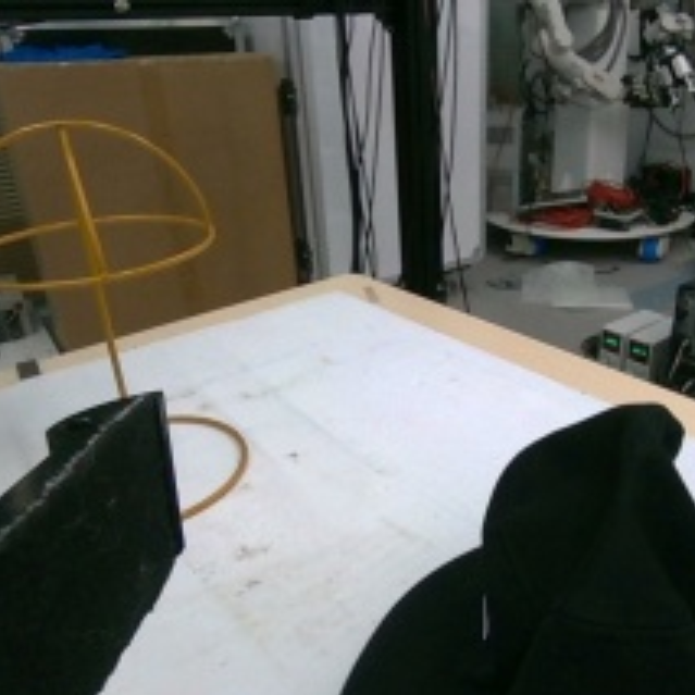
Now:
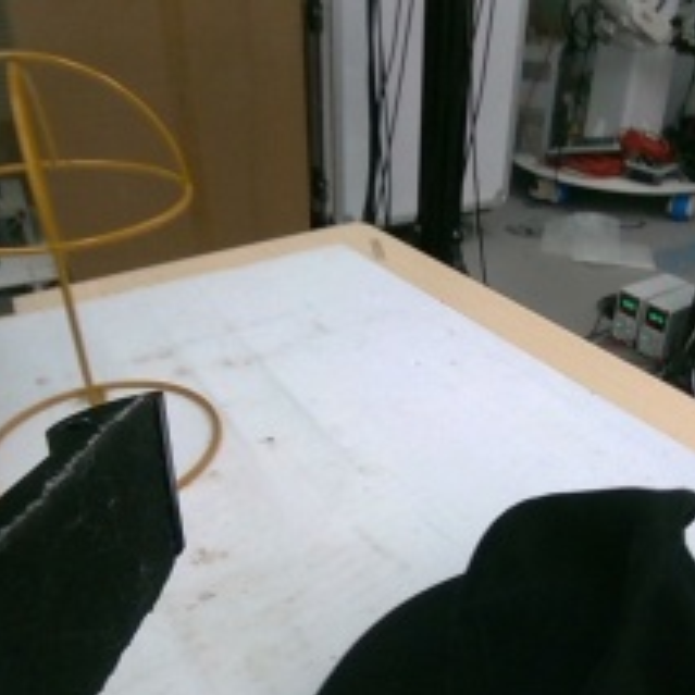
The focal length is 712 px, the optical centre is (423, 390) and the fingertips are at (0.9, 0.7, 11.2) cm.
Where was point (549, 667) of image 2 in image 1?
[568, 554]
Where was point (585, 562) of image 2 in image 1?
[590, 471]
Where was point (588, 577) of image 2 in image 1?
[593, 481]
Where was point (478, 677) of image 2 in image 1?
[508, 579]
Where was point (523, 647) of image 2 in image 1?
[545, 546]
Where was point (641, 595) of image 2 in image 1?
[633, 465]
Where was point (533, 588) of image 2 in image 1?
[548, 502]
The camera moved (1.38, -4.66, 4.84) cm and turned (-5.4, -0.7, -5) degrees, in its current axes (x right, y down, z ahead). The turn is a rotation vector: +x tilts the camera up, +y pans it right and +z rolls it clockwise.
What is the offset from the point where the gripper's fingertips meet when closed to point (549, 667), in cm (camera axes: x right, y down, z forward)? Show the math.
Same point in image 1: (568, 554)
Lens distortion: small
Without the rotation = (568, 554) rotated by (5.4, 0.7, 5) degrees = (563, 497)
Disparity in y = 497 - 667 = -170 px
Pixels from centre = 497 - 390 = 107 px
Depth = (focal length * move down - pixels from centre * move ahead) / disparity = (712 * (-4.66) - 107 * 4.84) / (-170) = (-3317.92 - 517.88) / (-170) = -3835.8 / (-170) = 22.6 cm
Right of the camera = (x - centre x) * depth / focal length = (549 - 423) * 22.6 / 712 = 4.0 cm
Down from the camera = (y - centre y) * depth / focal length = (667 - 390) * 22.6 / 712 = 8.8 cm
Offset = (right, down, depth) - fingertips = (4.0, 8.8, 22.6) - (0.9, 0.7, 11.2) = (3.1, 8.1, 11.4) cm
Between the fingers? no
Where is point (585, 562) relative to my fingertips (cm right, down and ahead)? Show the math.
Same point in image 1: (590, 471)
Lens distortion: small
Without the rotation = (590, 471) rotated by (5.4, 0.7, 5) degrees = (593, 418)
Disparity in y = 418 - 562 = -144 px
Pixels from centre = 418 - 390 = 28 px
Depth = (focal length * move down - pixels from centre * move ahead) / disparity = (712 * (-4.66) - 28 * 4.84) / (-144) = (-3317.92 - 135.52) / (-144) = -3453.44 / (-144) = 24.0 cm
Right of the camera = (x - centre x) * depth / focal length = (585 - 423) * 24.0 / 712 = 5.5 cm
Down from the camera = (y - centre y) * depth / focal length = (562 - 390) * 24.0 / 712 = 5.8 cm
Offset = (right, down, depth) - fingertips = (5.5, 5.8, 24.0) - (0.9, 0.7, 11.2) = (4.6, 5.1, 12.8) cm
Between the fingers? no
